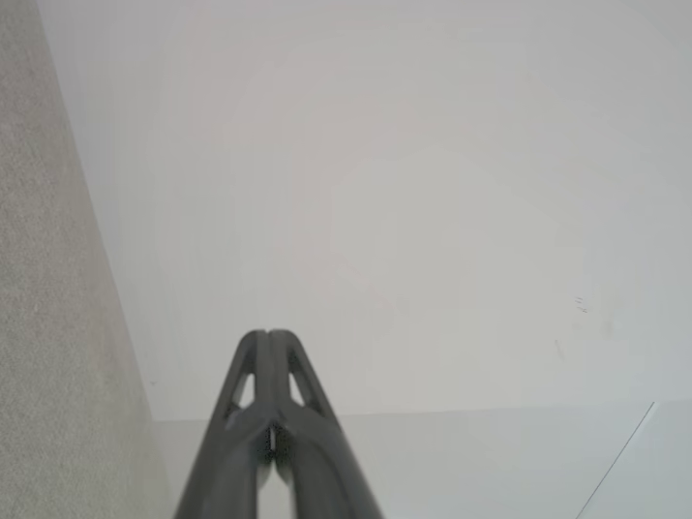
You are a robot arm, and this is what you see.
depth of the surface at (509, 15) relative to the surface at (35, 240), how much more
Answer in millimetres. Answer: around 211 millimetres
farther from camera: the surface at (114, 439) or the surface at (548, 132)? Answer: the surface at (548, 132)
How far does the camera sit from the surface at (675, 53) in millimetres? Answer: around 518 millimetres
